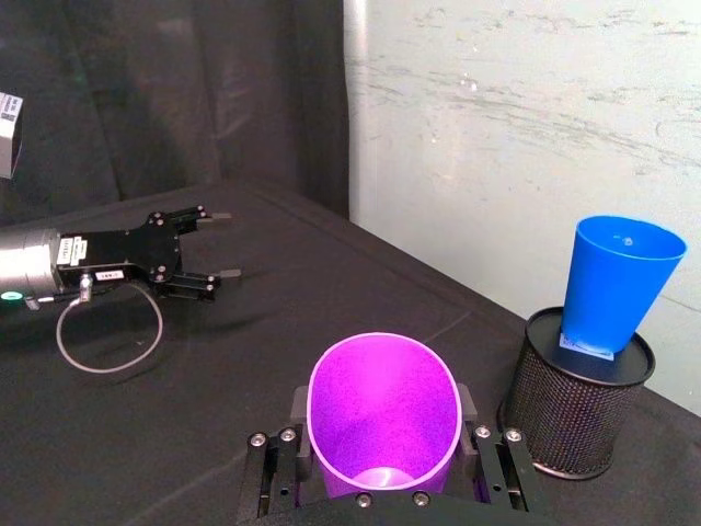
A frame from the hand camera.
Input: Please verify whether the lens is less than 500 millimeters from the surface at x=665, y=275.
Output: Yep
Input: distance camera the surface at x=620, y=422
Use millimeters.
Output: 297
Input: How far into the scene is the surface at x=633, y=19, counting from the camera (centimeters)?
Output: 54
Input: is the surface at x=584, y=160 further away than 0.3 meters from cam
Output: Yep
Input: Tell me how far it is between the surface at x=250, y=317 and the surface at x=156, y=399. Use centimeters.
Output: 13
